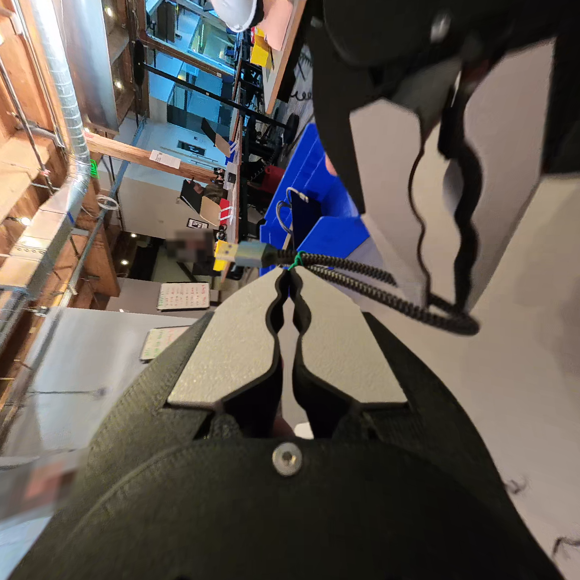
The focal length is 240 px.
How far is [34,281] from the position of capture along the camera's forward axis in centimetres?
271.8

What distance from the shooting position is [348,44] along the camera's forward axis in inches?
3.50

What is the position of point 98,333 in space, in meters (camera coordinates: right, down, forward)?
(-3.228, 0.739, 4.092)

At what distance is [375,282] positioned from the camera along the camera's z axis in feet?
1.194

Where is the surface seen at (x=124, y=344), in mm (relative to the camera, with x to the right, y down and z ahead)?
(-2821, 932, 4158)

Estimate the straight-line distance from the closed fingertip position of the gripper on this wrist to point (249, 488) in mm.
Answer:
109

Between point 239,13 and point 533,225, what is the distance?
156.6 centimetres

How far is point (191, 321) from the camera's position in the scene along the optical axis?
4.713 m

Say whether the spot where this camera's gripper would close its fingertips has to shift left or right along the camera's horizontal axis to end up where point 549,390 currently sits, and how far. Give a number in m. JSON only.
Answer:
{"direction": "right", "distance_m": 0.191}

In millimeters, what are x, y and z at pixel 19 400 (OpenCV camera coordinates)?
(-3515, 1437, 3158)

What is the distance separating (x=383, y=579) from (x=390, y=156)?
12.1 centimetres

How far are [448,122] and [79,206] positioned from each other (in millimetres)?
4717

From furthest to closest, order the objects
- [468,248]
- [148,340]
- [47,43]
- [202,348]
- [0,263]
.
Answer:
[0,263], [47,43], [148,340], [468,248], [202,348]

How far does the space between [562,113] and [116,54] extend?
7.252 m

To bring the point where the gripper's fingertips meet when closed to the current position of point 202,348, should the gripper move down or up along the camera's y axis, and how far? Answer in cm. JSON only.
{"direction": "down", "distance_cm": 2.9}

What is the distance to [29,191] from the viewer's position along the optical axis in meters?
3.641

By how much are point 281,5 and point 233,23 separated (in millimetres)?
247

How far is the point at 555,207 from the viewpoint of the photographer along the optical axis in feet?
0.623

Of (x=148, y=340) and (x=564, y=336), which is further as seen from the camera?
(x=148, y=340)

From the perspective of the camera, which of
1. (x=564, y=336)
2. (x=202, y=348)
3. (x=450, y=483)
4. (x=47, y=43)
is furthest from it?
(x=47, y=43)

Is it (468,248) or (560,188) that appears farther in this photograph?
(560,188)

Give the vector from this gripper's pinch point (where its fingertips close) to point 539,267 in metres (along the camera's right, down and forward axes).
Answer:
(0.198, -0.007, 0.051)

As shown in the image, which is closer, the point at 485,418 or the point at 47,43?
the point at 485,418

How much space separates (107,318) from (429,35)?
5341 mm

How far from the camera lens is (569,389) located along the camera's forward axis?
6.72 inches

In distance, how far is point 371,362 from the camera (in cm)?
7.4

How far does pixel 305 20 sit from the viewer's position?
44.99 inches
